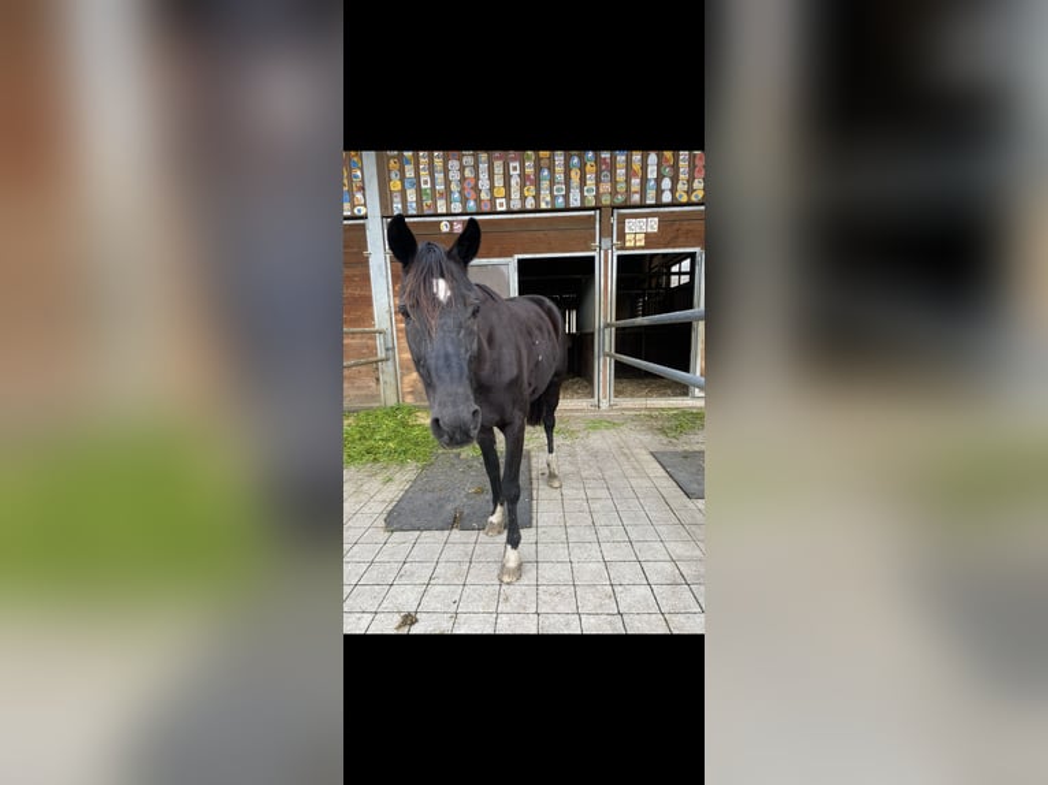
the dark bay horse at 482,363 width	0.63 metres
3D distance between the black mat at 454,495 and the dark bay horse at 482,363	1.22 metres
